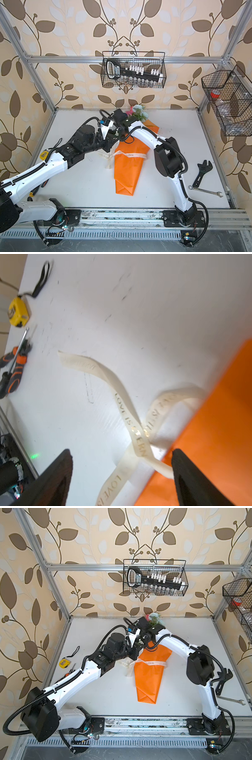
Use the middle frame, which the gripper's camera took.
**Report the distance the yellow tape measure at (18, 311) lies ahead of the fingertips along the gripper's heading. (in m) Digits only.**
0.305

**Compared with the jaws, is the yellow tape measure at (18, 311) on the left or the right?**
left

